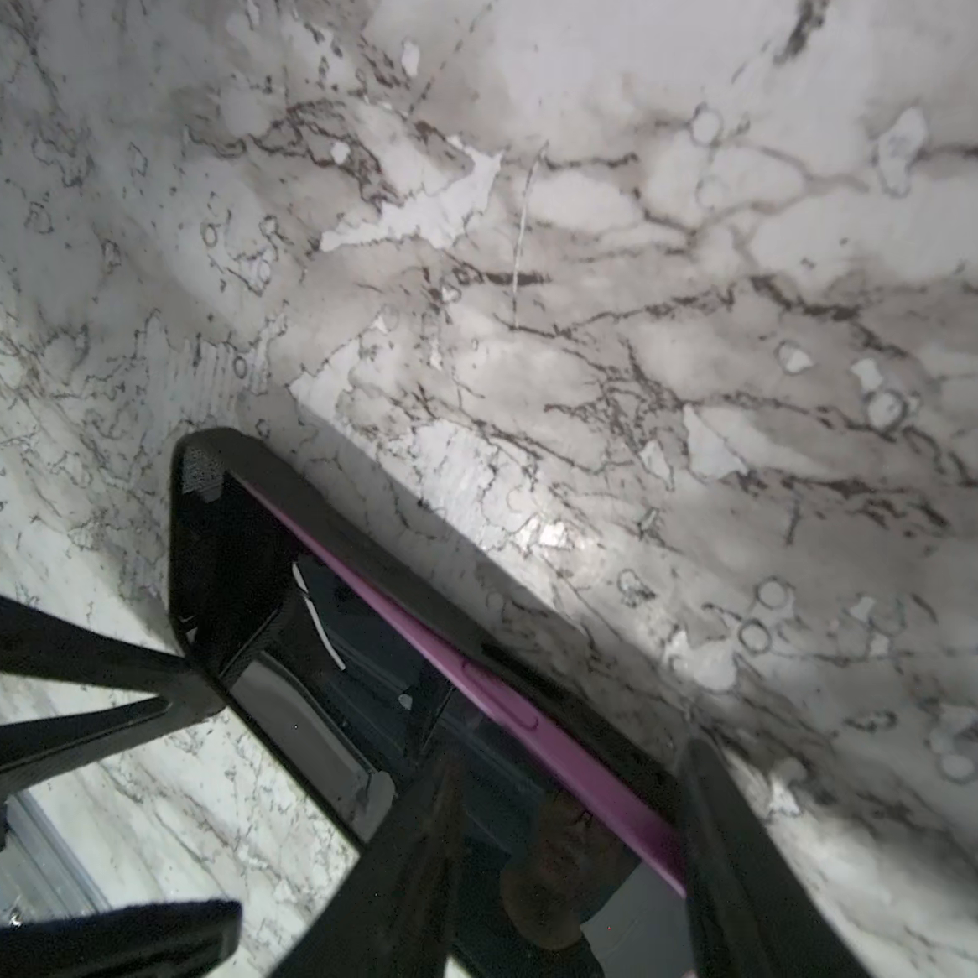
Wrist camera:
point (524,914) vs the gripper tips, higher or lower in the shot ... lower
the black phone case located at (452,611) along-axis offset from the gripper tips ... 0.033 meters
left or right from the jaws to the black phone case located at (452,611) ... left
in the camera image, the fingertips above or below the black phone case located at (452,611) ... below
